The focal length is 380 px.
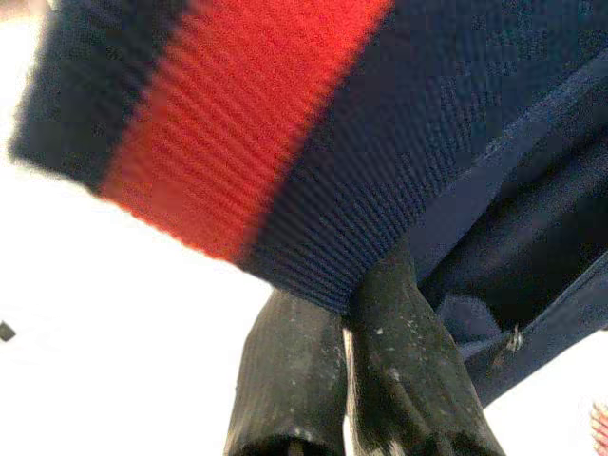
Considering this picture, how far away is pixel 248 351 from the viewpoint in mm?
60

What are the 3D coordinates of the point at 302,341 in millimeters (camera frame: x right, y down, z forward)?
(0, 17, 58)

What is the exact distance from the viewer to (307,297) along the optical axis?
0.062m

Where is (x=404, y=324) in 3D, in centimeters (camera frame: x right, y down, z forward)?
(1.6, 1.5, 6.0)

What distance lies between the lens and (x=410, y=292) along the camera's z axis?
63mm

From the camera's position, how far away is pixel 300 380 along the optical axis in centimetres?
5.4

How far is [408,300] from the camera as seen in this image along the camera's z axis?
2.46 inches

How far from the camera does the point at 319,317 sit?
0.061 metres

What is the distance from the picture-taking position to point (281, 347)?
0.058m

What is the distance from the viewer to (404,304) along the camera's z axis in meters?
0.062

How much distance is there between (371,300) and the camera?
6.3 centimetres
